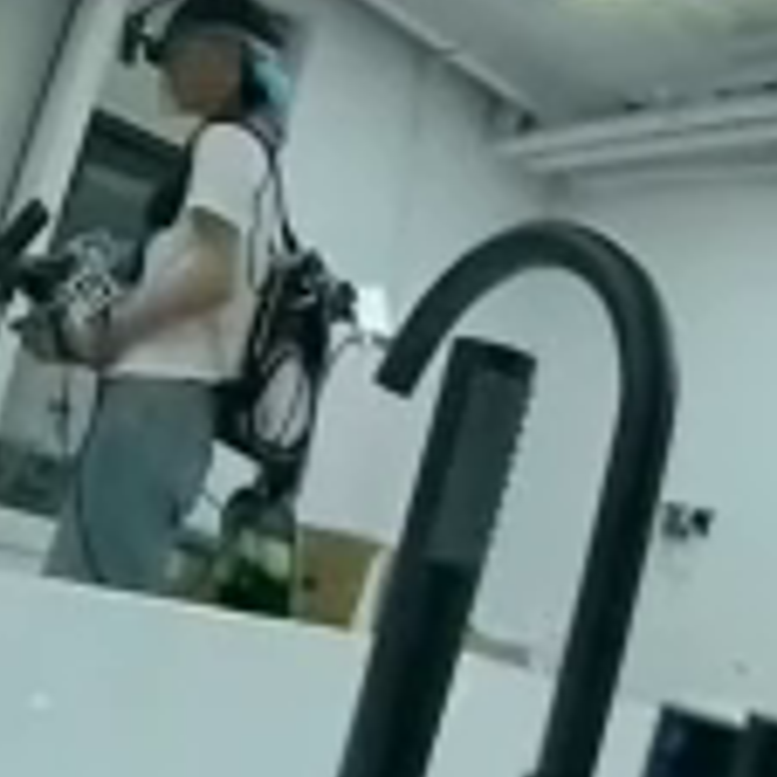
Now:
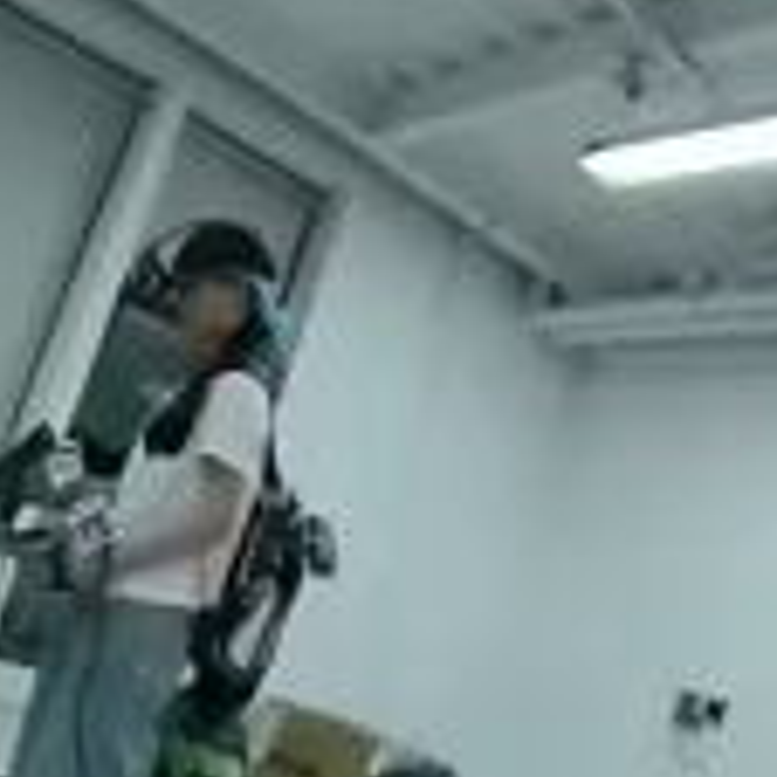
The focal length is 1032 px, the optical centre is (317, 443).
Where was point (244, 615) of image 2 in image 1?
[265, 382]
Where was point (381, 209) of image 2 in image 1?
[347, 34]
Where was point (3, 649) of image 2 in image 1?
out of view
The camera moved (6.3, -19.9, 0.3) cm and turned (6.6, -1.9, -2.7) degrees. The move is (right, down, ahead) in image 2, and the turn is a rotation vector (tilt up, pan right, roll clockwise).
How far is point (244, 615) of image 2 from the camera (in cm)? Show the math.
Match in image 1: (265, 382)
Lens distortion: small
With the camera's turn undone = (265, 382) rotated by (-6.6, 1.9, 2.7) degrees = (299, 499)
Shift in y = 499 - 615 = -116 px
Pixels from centre = 499 - 443 = 56 px
Depth = (focal length * move down - pixels from centre * move ahead) / shift = (1032 * (-19.9) - 56 * 0.3) / (-116) = (-20536.8 - 16.8) / (-116) = -20553.6 / (-116) = 177.2 cm
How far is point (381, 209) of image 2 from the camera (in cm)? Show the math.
Match in image 1: (347, 34)
Lens distortion: too large to triangulate
Depth ~ 395.5 cm
